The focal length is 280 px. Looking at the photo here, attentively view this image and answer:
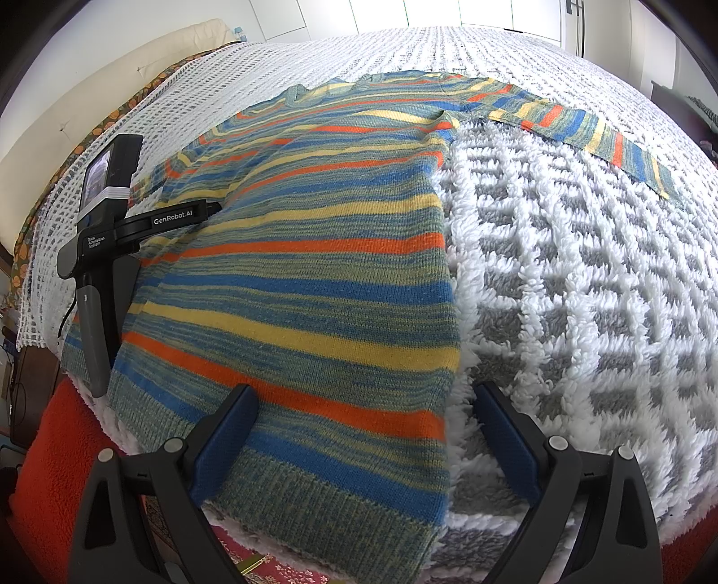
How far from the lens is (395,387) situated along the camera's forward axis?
9.4cm

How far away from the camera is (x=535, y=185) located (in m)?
0.14

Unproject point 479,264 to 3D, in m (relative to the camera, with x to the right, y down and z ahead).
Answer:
(0.056, -0.021, 0.121)

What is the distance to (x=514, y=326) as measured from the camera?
102 mm

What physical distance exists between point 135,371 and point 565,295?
0.25 metres

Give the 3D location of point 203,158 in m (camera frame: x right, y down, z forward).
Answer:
(-0.224, -0.214, 0.307)

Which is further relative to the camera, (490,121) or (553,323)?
(490,121)

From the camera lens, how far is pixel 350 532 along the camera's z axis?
6.9 centimetres

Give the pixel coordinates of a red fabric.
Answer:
(59, 449)

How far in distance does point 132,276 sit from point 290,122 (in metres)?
0.26

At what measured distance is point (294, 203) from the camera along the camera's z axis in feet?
0.56

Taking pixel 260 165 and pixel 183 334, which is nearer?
pixel 183 334

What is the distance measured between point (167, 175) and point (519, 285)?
19.95 inches

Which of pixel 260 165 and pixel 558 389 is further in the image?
pixel 260 165

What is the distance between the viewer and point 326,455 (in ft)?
0.29

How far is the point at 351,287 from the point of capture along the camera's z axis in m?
0.12

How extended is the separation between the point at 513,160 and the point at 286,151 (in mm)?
197

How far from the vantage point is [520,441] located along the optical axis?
0.07 meters
